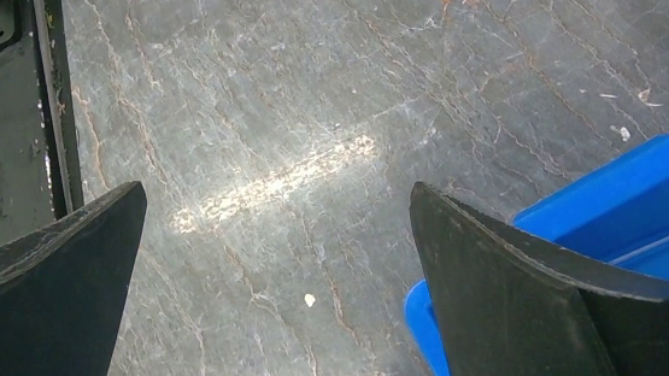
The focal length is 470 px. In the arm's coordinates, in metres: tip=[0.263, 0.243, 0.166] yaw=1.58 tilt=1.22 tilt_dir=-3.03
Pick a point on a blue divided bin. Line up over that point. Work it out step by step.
Blue divided bin: pixel (610, 215)
Going straight down, the gripper lands at: (347, 245)
Error right in the picture ~ 0.116 m
Error up in the picture ~ 0.000 m
Picture right, in the arm's axes = (cos(yaw), sin(yaw)) = (cos(1.58), sin(1.58)) = (-0.009, 1.000)
Picture up, in the arm's axes = (-sin(yaw), cos(yaw)) = (-1.000, -0.009)
Move = error right * picture right + error up * picture up = 0.116 * (-0.009, 1.000) + 0.000 * (-1.000, -0.009) = (-0.001, 0.116) m
New position = tip + move = (0.263, 0.243) + (-0.001, 0.116) = (0.262, 0.359) m
Distance to move = sqrt((-0.001)**2 + 0.116**2) = 0.116 m
Lined up to begin with (within 0.02 m)? 0.116 >= 0.02, so no
